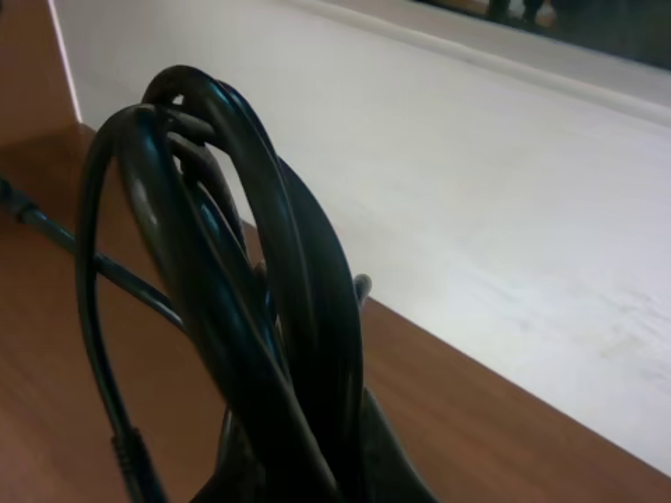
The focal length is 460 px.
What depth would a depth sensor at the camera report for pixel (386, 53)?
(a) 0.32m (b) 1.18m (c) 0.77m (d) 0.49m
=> d
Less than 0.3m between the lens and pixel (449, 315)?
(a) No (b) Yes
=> a
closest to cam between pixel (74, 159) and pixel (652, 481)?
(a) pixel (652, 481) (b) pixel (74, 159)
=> a
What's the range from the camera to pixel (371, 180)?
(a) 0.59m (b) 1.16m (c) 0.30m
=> a
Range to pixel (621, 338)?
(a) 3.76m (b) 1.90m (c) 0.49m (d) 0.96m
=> c
